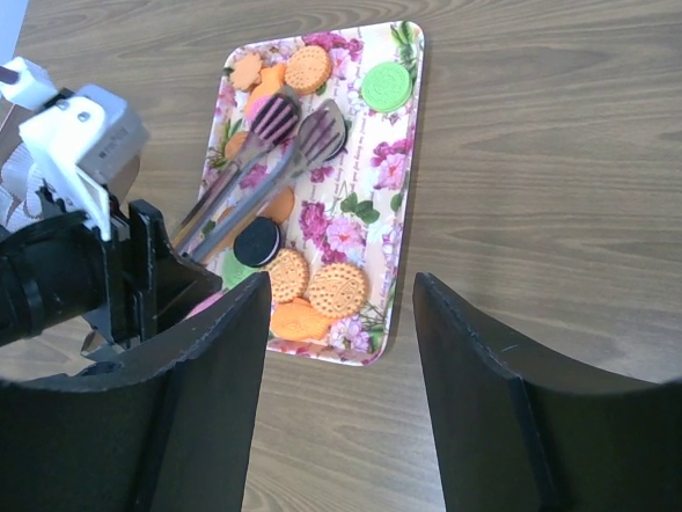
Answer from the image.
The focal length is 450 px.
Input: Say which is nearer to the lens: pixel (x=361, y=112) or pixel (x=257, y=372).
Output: pixel (x=257, y=372)
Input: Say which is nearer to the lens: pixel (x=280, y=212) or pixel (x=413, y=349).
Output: pixel (x=413, y=349)
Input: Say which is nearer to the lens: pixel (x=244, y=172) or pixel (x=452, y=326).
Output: pixel (x=452, y=326)
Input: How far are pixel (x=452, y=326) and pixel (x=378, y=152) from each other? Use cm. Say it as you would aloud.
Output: thirty centimetres
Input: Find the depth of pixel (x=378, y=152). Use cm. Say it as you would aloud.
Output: thirty-nine centimetres
